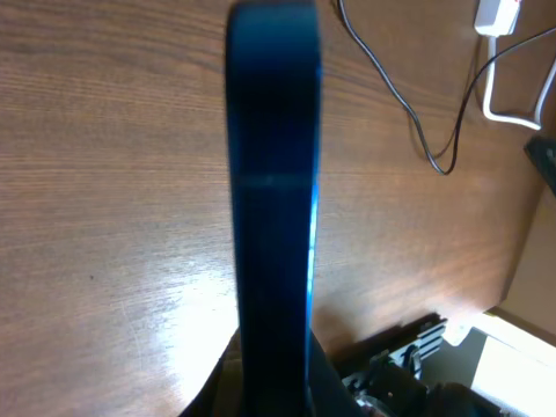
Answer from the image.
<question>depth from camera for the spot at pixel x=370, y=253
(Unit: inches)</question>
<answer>18.0</answer>
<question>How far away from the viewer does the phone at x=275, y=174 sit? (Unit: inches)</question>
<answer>1.9</answer>
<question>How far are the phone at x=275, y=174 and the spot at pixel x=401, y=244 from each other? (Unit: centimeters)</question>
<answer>48.3</answer>
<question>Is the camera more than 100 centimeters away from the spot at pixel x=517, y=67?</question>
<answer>no</answer>
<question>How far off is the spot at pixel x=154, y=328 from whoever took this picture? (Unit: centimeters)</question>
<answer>29.9</answer>
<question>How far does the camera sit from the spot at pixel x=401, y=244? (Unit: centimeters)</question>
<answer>50.0</answer>
